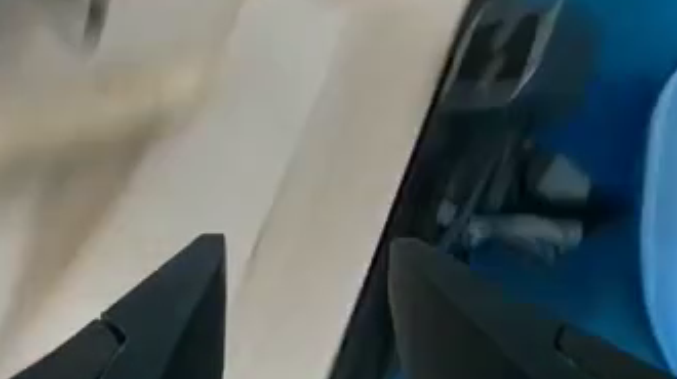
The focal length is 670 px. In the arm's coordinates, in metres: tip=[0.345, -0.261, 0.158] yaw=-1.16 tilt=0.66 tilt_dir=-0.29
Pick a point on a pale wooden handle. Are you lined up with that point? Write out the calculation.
Pale wooden handle: pixel (68, 123)
Going straight down, the gripper lands at: (93, 258)
Offset right in the picture ≈ -0.011 m
Offset up in the picture ≈ 0.047 m
Picture right, in the arm's axes = (cos(yaw), sin(yaw)) = (cos(-1.16), sin(-1.16)) = (0.399, -0.917)
Picture up, in the arm's axes = (-sin(yaw), cos(yaw)) = (0.917, 0.399)
Move = offset right × picture right + offset up × picture up = -0.011 × (0.399, -0.917) + 0.047 × (0.917, 0.399) = (0.039, 0.029) m
Goal = tip + move = (0.345, -0.261) + (0.039, 0.029) = (0.384, -0.232) m
Length of the move = √(0.039² + 0.029²) = 0.049 m
Lined up (within 0.02 m)? 0.049 ≥ 0.02, so no
